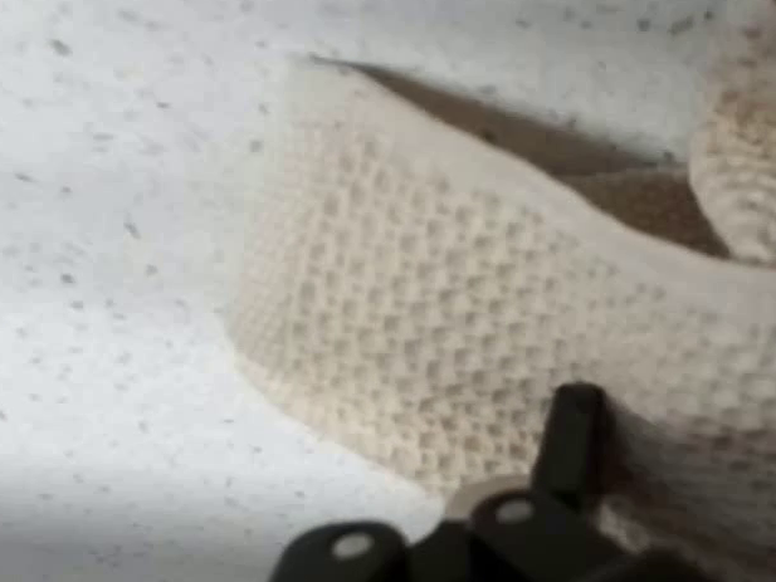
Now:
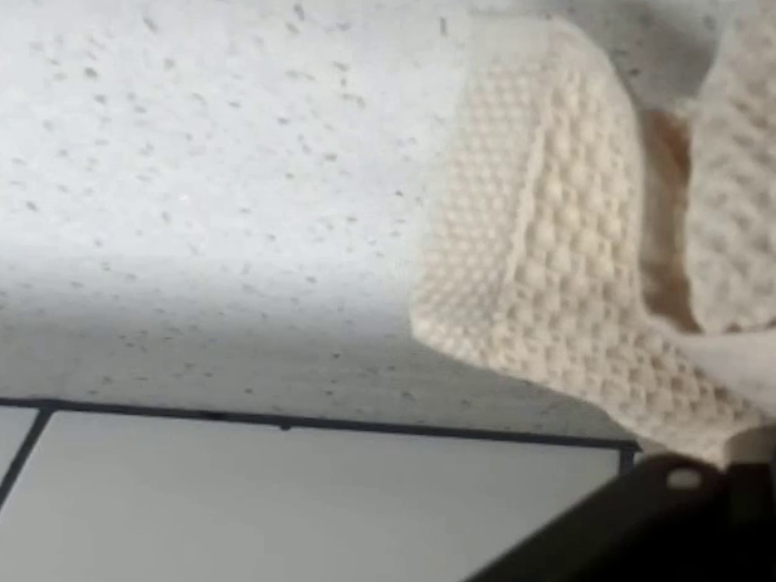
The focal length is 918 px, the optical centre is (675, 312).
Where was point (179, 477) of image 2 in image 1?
out of view
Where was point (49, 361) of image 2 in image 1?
[14, 576]
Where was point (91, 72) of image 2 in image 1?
[67, 278]
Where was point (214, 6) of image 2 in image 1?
[199, 211]
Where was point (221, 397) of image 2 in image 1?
out of view
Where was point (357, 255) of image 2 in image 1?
[350, 469]
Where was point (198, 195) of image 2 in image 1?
[178, 405]
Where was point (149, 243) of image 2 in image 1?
[124, 454]
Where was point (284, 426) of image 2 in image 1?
out of view
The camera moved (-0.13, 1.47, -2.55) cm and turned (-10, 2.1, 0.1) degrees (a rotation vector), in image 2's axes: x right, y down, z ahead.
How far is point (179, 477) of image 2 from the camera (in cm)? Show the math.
In image 1: out of view, so can't triangulate
Depth by eye: about 30.9 cm
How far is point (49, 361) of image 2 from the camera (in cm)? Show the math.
In image 1: (14, 576)
Lens distortion: small
Without the rotation = (14, 576) rotated by (10, -2.1, -0.1) degrees = (-14, 415)
Parallax in x = -14 - 49 = -63 px
Pixels from centre = -14 - 675 = -689 px
Depth = (focal length * move right - pixels from centre * move ahead) / parallax = (918 * (-0.13) - (-689) * (-2.55)) / (-63) = (-119.34 - 1756.95) / (-63) = -1876.29 / (-63) = 29.8 cm
